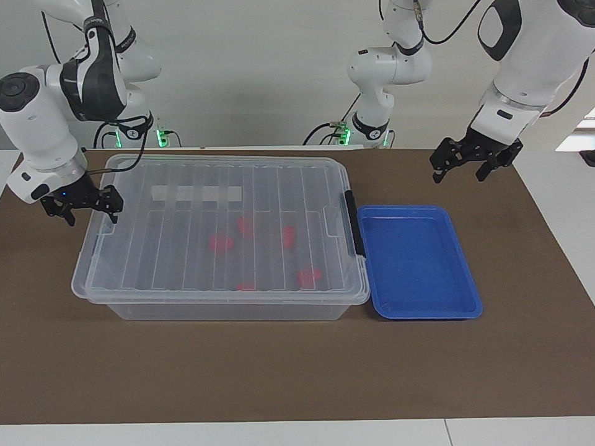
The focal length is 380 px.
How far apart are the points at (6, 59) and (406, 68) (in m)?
1.58
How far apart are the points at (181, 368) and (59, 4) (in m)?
0.76
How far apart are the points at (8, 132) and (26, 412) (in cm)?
57.8
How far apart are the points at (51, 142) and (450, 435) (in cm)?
92.4
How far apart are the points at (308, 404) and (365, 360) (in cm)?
16.5
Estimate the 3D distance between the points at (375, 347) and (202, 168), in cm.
59.4
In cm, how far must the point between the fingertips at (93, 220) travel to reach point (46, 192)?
18.8
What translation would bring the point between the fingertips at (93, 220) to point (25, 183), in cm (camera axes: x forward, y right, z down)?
-19.7, -3.1, -6.2
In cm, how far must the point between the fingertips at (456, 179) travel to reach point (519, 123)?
21.0
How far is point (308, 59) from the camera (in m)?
1.68
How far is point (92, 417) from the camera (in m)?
0.78
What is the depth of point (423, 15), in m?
0.84
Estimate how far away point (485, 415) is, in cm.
79.9
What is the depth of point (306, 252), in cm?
82.3
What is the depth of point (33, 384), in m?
0.82
